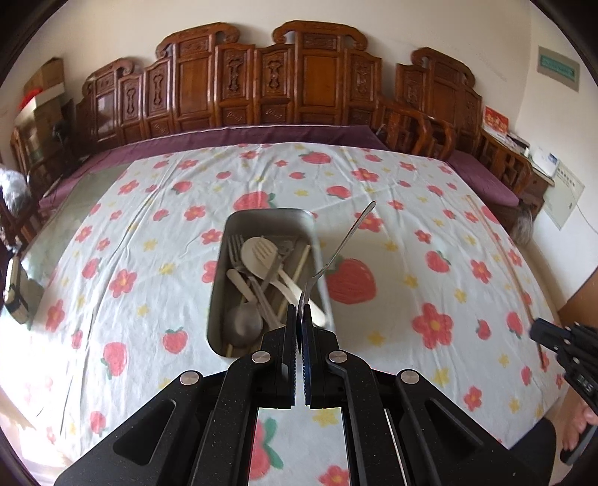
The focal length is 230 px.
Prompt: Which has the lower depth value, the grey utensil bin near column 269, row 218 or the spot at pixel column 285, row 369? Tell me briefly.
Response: The nearer one is the spot at pixel column 285, row 369.

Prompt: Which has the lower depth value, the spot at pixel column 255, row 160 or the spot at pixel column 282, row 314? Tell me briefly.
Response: The nearer one is the spot at pixel column 282, row 314.

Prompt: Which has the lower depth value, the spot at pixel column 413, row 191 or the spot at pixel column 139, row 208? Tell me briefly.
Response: The nearer one is the spot at pixel column 139, row 208.

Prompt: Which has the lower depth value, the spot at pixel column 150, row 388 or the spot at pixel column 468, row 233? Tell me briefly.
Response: The nearer one is the spot at pixel column 150, row 388.

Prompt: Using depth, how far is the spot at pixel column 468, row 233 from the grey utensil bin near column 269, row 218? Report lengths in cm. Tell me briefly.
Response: Just about 42.0 centimeters.

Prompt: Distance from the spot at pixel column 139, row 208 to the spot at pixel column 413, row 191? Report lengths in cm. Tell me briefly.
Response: 63.1 centimeters

